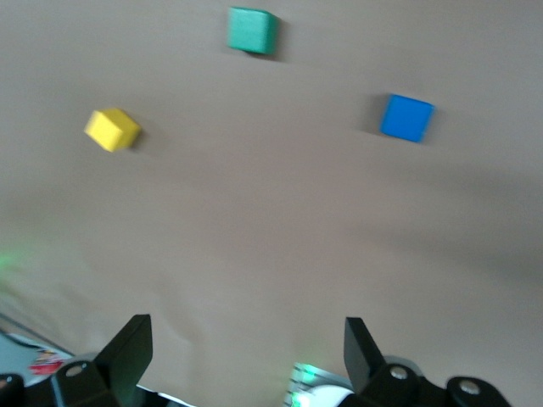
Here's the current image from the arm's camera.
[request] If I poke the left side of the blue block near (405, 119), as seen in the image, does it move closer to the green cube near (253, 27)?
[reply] No
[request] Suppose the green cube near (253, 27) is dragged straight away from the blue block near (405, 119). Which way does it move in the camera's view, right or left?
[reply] Left
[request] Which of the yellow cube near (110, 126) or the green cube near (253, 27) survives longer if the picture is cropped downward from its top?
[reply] The yellow cube
